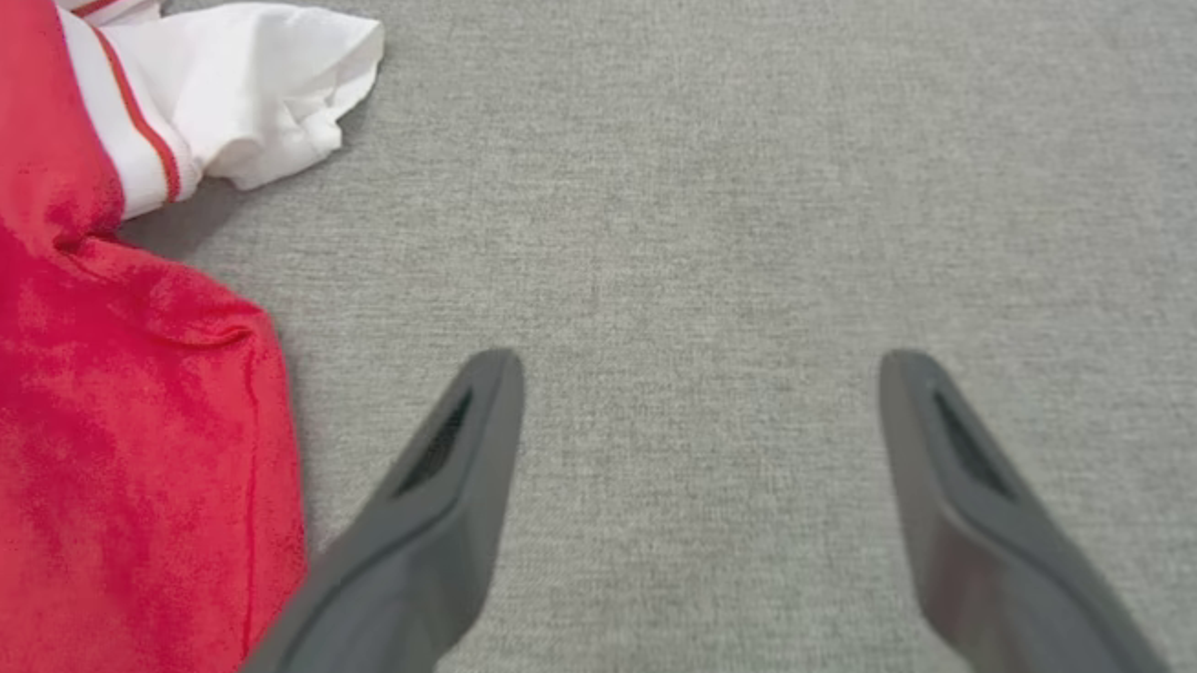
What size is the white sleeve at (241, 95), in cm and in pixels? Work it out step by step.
True span ≈ 6.2 cm
Endpoints: (154, 109), (377, 74)
Span in the image = √((377 - 154)² + (109 - 74)²) = 226 px
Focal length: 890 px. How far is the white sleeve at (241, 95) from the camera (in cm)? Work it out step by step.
Distance = focal length × true span / span in the image = 890 × 6.2 / 226 = 24.4 cm
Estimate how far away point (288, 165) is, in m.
0.243
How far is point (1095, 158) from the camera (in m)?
0.255
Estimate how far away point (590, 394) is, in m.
0.208
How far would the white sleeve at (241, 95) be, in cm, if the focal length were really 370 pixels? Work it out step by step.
Distance = focal length × true span / span in the image = 370 × 6.2 / 226 = 10.2 cm
